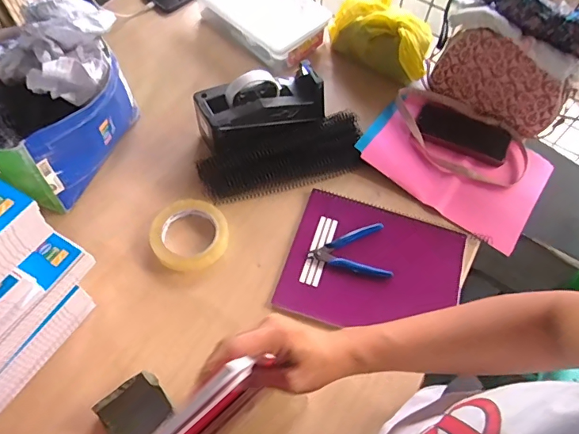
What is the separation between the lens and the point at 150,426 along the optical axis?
524 millimetres

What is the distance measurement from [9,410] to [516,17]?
2.944 feet

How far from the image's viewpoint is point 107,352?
58.0 centimetres

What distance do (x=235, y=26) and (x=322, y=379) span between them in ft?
2.211

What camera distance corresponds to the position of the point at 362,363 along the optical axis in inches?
15.06

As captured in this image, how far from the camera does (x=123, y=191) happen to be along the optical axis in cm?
70.8

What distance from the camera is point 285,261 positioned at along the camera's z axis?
2.122ft

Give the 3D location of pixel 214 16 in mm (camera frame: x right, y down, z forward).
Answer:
(-147, -396, 889)

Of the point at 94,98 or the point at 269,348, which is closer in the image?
the point at 269,348

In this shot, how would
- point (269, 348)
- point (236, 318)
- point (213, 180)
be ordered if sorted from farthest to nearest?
1. point (213, 180)
2. point (236, 318)
3. point (269, 348)

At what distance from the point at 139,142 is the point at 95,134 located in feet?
0.396

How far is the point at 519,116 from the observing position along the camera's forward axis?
2.525ft

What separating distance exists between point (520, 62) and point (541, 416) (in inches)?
25.68

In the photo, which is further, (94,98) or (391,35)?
(391,35)

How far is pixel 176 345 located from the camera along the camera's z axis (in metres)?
0.580

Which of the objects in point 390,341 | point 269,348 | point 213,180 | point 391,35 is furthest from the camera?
point 391,35

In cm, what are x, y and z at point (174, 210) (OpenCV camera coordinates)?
(-16.9, -1.0, 67.1)

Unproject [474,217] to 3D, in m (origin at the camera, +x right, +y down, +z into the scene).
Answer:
(0.300, 0.001, 0.705)

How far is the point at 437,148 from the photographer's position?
758 mm

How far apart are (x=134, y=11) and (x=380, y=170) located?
1.965 feet

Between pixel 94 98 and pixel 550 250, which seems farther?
pixel 550 250

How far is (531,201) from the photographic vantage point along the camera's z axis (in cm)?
69.8

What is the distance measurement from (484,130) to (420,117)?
12.0 cm
